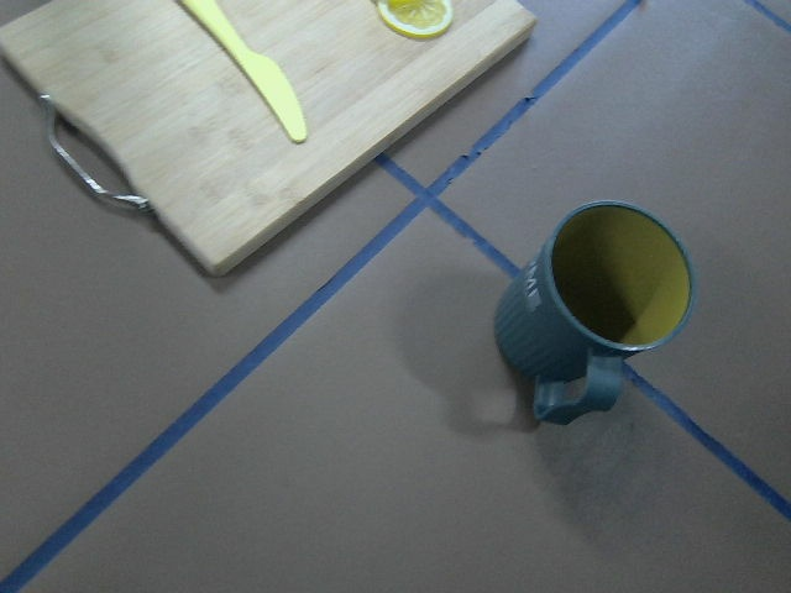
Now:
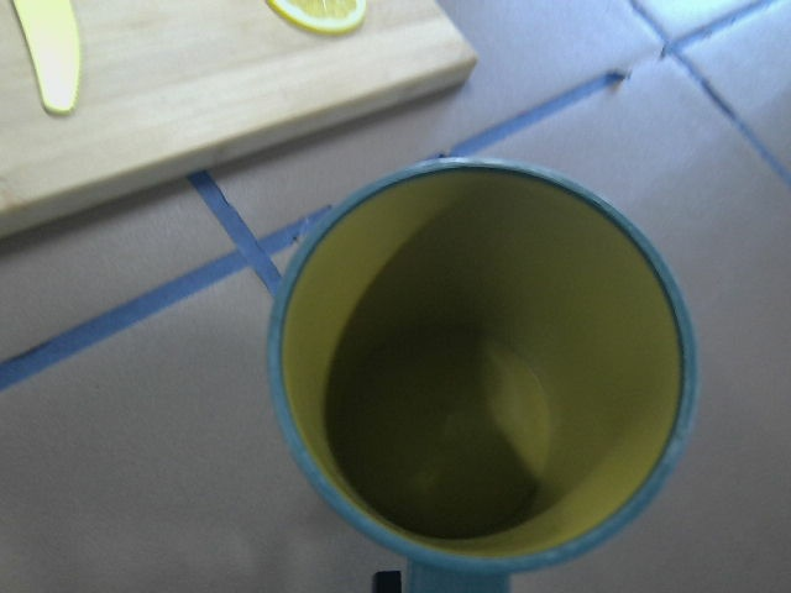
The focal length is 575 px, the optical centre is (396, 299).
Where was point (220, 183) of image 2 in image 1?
[393, 158]
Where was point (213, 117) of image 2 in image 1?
[382, 118]
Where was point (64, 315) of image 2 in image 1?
[342, 257]
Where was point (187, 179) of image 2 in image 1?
[374, 161]
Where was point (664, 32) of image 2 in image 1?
out of view
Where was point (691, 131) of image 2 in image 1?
[713, 21]
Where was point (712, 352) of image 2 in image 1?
[751, 191]
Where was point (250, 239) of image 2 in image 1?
[422, 189]
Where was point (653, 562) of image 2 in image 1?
[724, 335]
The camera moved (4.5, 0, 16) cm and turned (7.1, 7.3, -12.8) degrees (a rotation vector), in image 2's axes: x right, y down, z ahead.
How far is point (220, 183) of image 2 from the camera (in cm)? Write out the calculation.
Match in image 1: (393, 158)
Lens distortion: small
Without the rotation = (393, 158) rotated by (-7.1, -7.3, 12.8) degrees = (344, 225)
Shift in x = 344 - 220 = 124 px
Pixels from centre = 344 - 396 = -52 px
Depth = (focal length * move right - pixels from centre * move ahead) / shift = (575 * 4.5 - (-52) * 16) / 124 = (2587.5 - (-832)) / 124 = 3419.5 / 124 = 27.6 cm
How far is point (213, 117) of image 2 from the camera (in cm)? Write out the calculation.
Match in image 1: (382, 118)
Lens distortion: small
Without the rotation = (382, 118) rotated by (-7.1, -7.3, 12.8) degrees = (342, 186)
Shift in x = 342 - 213 = 129 px
Pixels from centre = 342 - 396 = -54 px
Depth = (focal length * move right - pixels from centre * move ahead) / shift = (575 * 4.5 - (-54) * 16) / 129 = (2587.5 - (-864)) / 129 = 3451.5 / 129 = 26.8 cm
